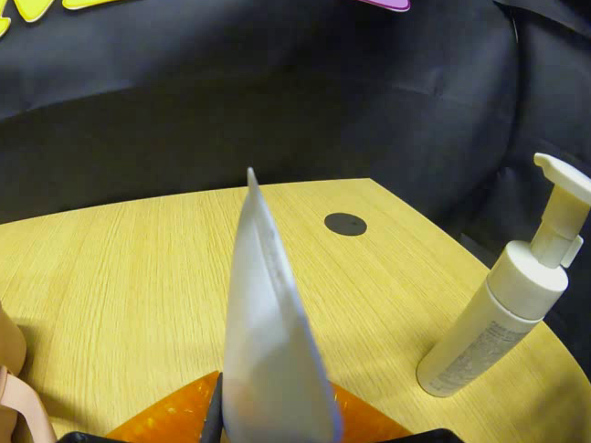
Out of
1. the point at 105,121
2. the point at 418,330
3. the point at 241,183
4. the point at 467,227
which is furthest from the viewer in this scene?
the point at 467,227

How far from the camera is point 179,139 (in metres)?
0.342

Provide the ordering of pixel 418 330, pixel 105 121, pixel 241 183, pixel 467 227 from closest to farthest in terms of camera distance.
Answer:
pixel 418 330, pixel 105 121, pixel 241 183, pixel 467 227

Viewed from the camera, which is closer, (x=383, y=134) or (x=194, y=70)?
(x=194, y=70)

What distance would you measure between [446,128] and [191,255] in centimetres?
49.8

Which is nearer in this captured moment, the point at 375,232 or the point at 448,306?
the point at 448,306

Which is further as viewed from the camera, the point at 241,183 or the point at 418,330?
the point at 241,183

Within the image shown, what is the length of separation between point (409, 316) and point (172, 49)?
0.414m

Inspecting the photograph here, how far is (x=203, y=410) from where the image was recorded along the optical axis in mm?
85

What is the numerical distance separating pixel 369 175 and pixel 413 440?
18.68 inches

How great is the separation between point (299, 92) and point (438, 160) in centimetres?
30.9

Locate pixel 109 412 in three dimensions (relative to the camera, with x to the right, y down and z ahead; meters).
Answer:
(-0.118, 0.137, 0.117)

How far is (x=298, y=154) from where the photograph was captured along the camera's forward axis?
42.2 cm

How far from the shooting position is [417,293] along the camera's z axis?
0.252 m

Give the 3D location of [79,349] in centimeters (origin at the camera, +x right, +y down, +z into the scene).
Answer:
(-16.4, 10.7, 15.3)

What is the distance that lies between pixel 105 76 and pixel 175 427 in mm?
386

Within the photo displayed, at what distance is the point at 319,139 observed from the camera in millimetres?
418

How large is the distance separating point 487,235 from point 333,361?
0.532m

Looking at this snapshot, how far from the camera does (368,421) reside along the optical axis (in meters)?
0.081

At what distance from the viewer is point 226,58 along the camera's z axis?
0.994 feet

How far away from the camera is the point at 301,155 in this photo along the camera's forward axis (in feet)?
1.396

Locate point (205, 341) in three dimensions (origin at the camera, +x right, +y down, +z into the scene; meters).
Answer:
(-0.064, 0.097, 0.184)

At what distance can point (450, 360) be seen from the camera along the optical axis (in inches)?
5.73
